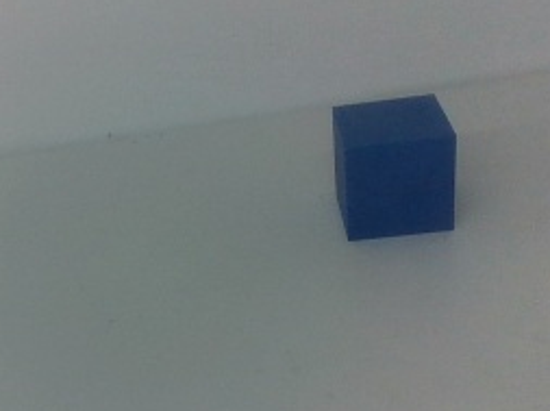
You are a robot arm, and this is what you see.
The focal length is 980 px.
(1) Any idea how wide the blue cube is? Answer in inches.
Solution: 2.1 inches
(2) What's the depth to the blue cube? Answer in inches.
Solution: 17.5 inches
